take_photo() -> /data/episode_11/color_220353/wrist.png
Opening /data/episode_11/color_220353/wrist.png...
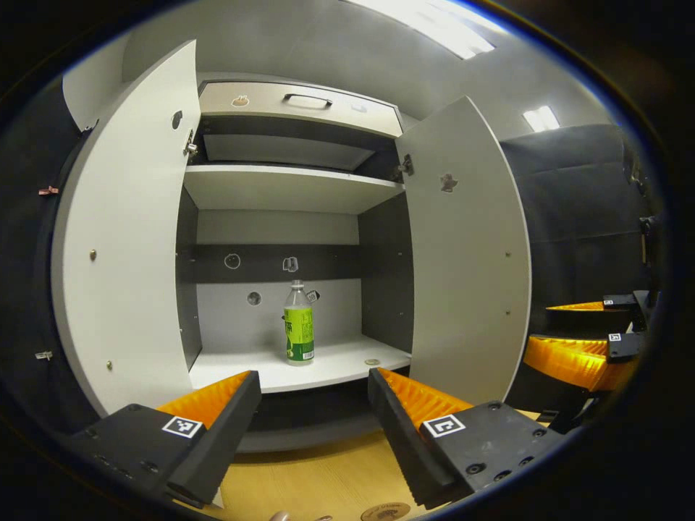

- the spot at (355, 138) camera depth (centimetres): 52.0
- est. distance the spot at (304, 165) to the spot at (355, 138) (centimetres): 21.4
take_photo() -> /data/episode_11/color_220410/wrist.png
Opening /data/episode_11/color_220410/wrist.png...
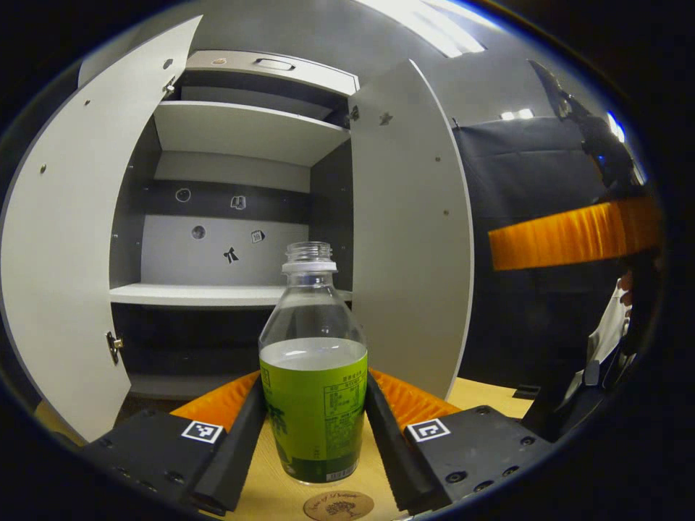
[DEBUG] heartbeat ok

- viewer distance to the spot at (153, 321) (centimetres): 43.3
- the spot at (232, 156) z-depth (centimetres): 56.9
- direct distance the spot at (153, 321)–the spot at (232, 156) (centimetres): 59.3
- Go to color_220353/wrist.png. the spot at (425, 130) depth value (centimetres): 41.3
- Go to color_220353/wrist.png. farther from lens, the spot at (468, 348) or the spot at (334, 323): spot at (334, 323)
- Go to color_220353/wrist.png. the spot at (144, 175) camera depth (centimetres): 16.3
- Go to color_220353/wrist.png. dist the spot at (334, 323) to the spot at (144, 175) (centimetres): 64.1
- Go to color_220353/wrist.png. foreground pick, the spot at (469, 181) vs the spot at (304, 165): spot at (469, 181)
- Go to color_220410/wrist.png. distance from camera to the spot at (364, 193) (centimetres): 45.5
